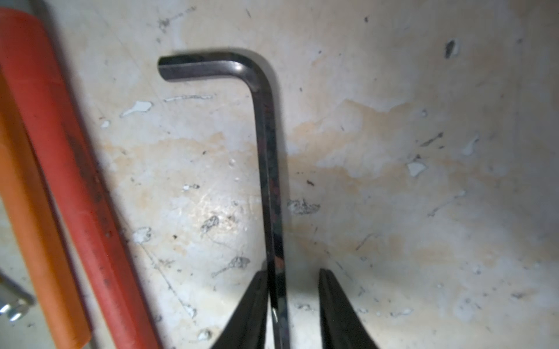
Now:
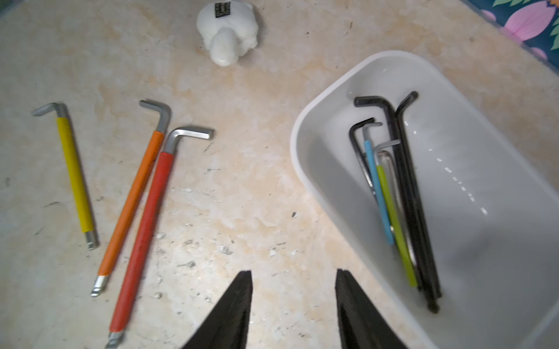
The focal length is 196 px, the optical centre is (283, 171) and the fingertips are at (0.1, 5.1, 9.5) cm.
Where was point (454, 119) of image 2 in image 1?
out of view
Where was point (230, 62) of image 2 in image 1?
out of view
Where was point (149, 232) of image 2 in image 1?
[111, 237]
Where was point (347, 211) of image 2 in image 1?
out of view
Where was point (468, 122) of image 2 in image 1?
out of view
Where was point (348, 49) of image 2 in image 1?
out of view
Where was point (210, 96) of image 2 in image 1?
out of view
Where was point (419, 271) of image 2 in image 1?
out of view
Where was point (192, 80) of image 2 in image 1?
out of view
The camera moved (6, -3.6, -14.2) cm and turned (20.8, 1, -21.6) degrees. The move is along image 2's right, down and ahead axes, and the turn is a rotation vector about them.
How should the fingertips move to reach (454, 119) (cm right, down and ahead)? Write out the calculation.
Match in image 1: out of view, so can't triangulate
Estimated depth ≈ 19.2 cm
Right of the camera ≈ 16.8 cm
Down from the camera ≈ -4.7 cm
Offset = (right, down, depth) - fingertips = (16.8, -4.7, 19.2) - (0.1, 5.1, 9.5) = (16.7, -9.8, 9.7) cm
Is that point where the fingertips would close? no
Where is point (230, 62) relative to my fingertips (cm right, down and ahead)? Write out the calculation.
Match in image 1: out of view, so can't triangulate
Estimated depth ≈ 20.7 cm
Right of the camera ≈ -5.6 cm
Down from the camera ≈ -10.8 cm
Offset = (right, down, depth) - fingertips = (-5.6, -10.8, 20.7) - (0.1, 5.1, 9.5) = (-5.7, -15.9, 11.2) cm
Is that point where the fingertips would close? no
